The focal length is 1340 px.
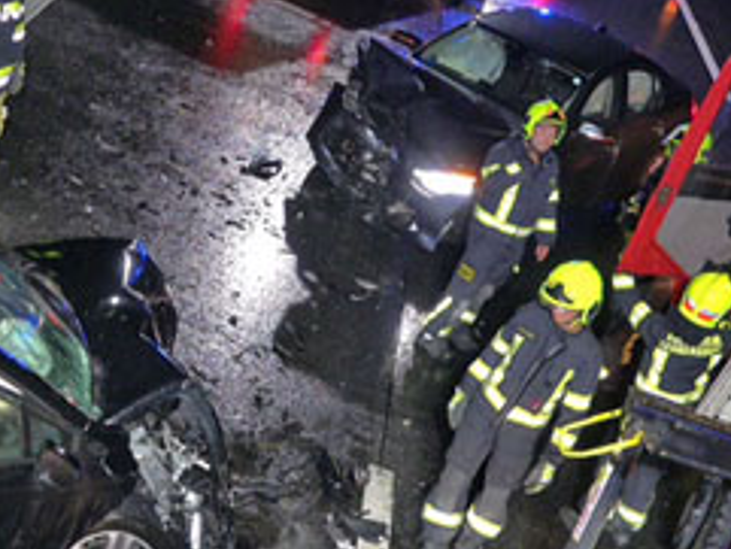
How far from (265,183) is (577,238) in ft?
8.92

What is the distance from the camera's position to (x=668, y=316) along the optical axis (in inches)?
290

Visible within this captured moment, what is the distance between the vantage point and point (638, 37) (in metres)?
18.3

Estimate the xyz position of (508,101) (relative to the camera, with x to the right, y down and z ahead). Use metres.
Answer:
(1.07, -1.32, 10.47)

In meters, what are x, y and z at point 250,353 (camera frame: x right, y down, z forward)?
(-0.72, 0.49, 8.34)

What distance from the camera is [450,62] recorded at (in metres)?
10.8

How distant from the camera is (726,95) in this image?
848cm

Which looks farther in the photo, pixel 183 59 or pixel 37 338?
pixel 183 59

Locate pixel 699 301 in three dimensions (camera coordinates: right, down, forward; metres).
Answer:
(1.65, 0.14, 7.00)

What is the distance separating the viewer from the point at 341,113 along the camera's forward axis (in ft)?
34.3

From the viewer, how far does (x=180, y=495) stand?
598 cm

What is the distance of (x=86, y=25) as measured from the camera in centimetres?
1243

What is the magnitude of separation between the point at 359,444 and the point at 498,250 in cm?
164

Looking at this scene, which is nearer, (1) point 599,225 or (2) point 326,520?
(2) point 326,520

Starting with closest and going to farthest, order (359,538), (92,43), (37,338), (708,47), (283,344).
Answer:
(37,338) < (359,538) < (283,344) < (92,43) < (708,47)

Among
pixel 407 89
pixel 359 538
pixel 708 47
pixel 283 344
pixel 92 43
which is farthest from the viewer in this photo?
pixel 708 47

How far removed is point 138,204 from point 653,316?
3.89 m

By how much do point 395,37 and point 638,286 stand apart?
9.68 ft

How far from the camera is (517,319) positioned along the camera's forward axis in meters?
6.81

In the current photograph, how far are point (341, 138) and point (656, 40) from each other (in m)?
9.11

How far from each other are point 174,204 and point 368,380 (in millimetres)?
2267

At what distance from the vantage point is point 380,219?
1037 cm
